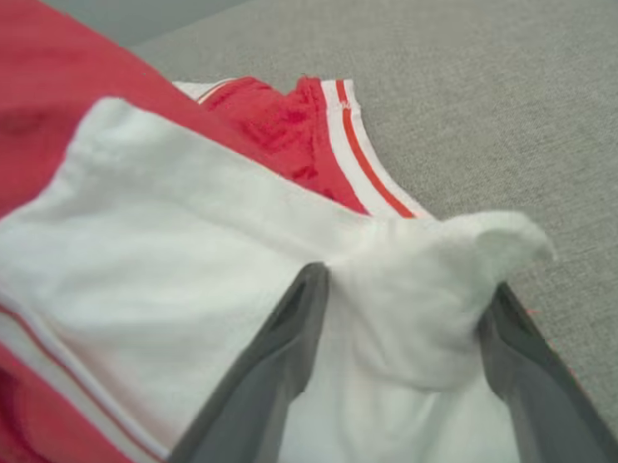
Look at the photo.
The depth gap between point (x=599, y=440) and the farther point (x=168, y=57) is 31 centimetres.
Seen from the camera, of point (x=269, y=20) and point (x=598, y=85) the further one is point (x=269, y=20).
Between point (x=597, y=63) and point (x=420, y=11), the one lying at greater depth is point (x=420, y=11).
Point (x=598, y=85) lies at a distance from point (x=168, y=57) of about 32 centimetres.
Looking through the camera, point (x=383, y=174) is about 19 centimetres away.
